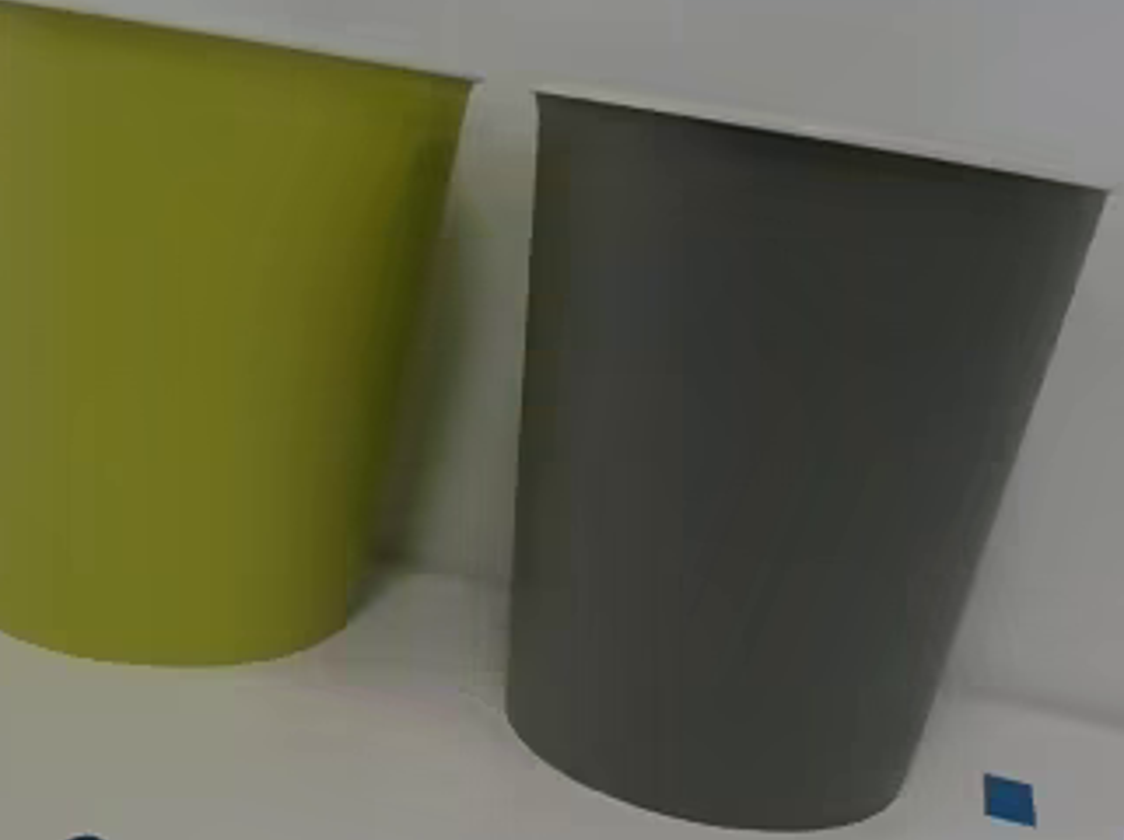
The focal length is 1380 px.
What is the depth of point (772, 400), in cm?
41.6
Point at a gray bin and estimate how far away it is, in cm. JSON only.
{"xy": [765, 449], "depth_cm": 42.2}
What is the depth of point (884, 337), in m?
0.407
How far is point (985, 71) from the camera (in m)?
0.560
